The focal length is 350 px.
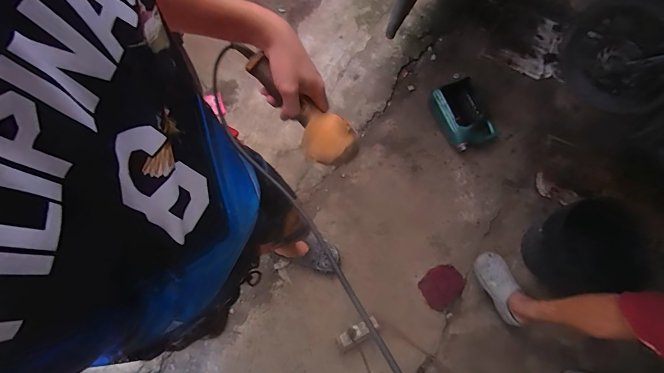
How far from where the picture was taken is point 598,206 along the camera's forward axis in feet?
3.779

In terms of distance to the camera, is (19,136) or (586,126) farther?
(586,126)

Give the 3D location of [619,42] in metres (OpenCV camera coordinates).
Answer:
(1.043, -0.521, 1.286)

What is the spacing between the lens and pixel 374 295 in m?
1.266

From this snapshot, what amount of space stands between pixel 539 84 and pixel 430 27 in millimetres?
540

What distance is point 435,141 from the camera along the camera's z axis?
145.7 cm

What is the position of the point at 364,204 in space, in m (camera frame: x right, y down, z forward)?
(0.125, 0.068, 1.359)

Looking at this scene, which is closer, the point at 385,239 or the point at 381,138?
the point at 385,239

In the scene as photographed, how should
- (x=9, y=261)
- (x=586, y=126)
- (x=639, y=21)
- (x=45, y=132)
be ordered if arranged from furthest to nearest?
(x=586, y=126)
(x=639, y=21)
(x=45, y=132)
(x=9, y=261)

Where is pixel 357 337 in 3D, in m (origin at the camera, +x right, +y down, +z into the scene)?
(0.086, 0.517, 1.217)

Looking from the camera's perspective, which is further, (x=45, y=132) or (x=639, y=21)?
(x=639, y=21)

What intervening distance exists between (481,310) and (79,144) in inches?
54.06

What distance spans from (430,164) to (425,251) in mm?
353

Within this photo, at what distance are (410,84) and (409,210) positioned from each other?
562 millimetres

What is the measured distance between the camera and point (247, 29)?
1.476 ft

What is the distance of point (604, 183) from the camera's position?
4.521ft

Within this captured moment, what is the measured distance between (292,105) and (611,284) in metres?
1.220

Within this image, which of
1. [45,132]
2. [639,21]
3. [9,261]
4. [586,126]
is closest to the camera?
[9,261]

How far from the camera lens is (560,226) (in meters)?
1.214

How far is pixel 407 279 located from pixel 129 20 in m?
1.234

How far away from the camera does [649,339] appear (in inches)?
32.92

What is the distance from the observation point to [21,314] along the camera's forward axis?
19.4cm

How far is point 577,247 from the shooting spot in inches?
46.60
